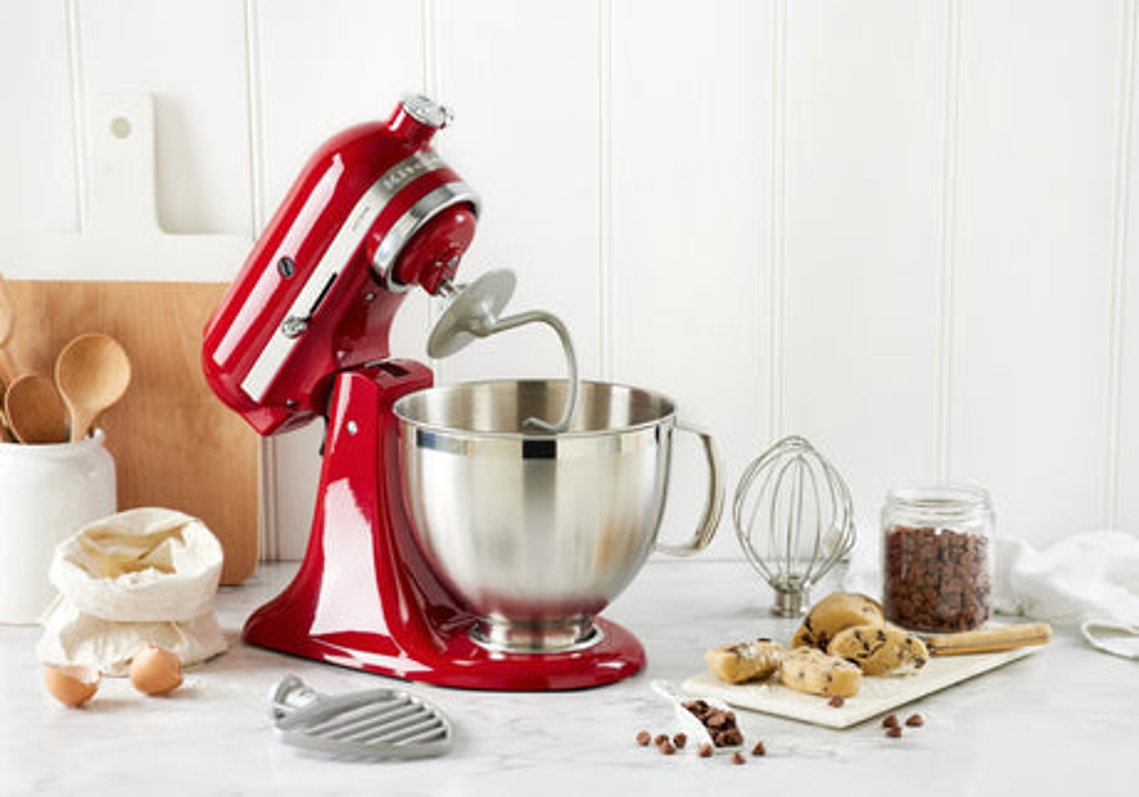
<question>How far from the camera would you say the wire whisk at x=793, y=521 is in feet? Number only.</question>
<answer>6.6</answer>
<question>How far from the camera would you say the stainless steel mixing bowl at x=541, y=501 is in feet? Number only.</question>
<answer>5.3</answer>
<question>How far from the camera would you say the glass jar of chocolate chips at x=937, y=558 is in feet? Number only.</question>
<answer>5.7</answer>
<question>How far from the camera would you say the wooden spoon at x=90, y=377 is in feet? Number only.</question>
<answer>6.0</answer>
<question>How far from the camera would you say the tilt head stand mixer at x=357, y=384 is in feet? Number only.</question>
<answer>5.6</answer>
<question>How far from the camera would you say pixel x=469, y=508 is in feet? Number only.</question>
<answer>5.3</answer>
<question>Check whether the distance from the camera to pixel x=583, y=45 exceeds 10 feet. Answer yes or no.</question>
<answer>no</answer>
